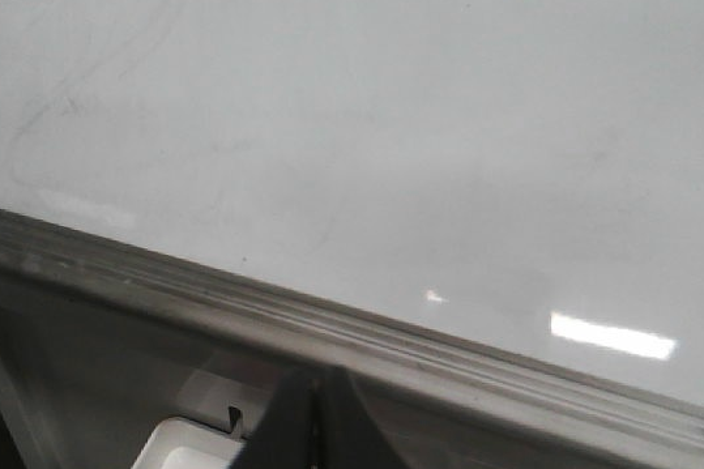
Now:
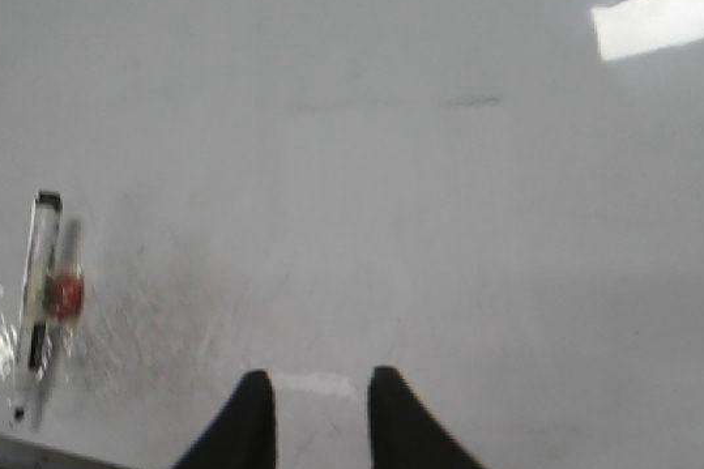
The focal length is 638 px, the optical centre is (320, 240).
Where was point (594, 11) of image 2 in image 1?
out of view
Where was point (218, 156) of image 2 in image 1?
out of view
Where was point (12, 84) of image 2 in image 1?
out of view
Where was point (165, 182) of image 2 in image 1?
out of view
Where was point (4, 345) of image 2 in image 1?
out of view
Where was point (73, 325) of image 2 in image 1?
out of view
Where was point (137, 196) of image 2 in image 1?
out of view
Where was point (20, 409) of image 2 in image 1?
out of view
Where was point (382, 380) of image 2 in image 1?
on the gripper
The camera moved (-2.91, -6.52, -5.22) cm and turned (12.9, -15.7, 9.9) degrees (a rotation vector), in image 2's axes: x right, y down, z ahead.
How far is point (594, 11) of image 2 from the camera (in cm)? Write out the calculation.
Same point in image 1: out of view, so can't triangulate
Depth by eye ≈ 26.3 cm
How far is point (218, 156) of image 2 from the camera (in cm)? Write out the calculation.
Same point in image 1: out of view, so can't triangulate
Depth by eye ≈ 36.1 cm
